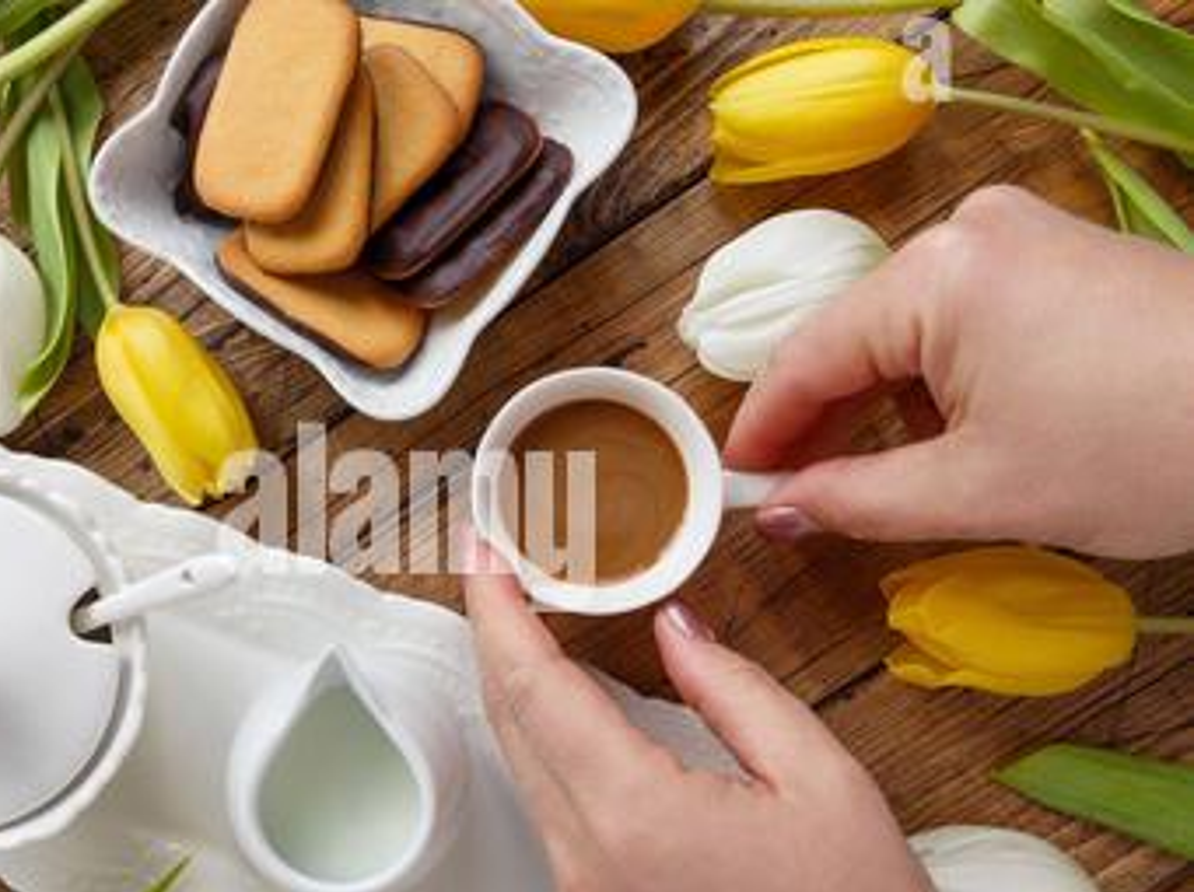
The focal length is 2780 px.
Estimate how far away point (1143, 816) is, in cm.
77.0
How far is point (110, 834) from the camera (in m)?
0.783
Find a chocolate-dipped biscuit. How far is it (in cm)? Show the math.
Location: (495, 232)
Opposite edges: (418, 306), (572, 159)
Apparent span = sqrt((572 - 418)^2 + (306 - 159)^2) = 213 px
Actual span: about 5.7 cm
Depth = focal length * actual span / apparent span = 2780 * 5.7 / 213 = 74.4 cm
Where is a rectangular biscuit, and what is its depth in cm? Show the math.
Location: (330, 201)
Opposite edges: (292, 274), (372, 85)
Apparent span = sqrt((372 - 292)^2 + (274 - 85)^2) = 205 px
Actual span: about 5.4 cm
Depth = focal length * actual span / apparent span = 2780 * 5.4 / 205 = 73.2 cm
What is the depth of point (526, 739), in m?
0.730
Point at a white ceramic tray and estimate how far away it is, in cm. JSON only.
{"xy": [176, 764], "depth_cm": 78.1}
